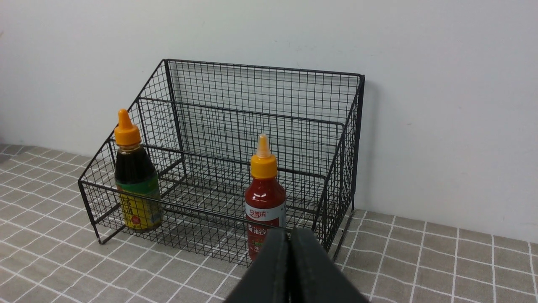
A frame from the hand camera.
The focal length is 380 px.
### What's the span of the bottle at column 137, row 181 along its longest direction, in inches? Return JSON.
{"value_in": 7}

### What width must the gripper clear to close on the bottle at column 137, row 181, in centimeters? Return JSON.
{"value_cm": 5}

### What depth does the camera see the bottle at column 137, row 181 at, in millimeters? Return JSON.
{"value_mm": 533}

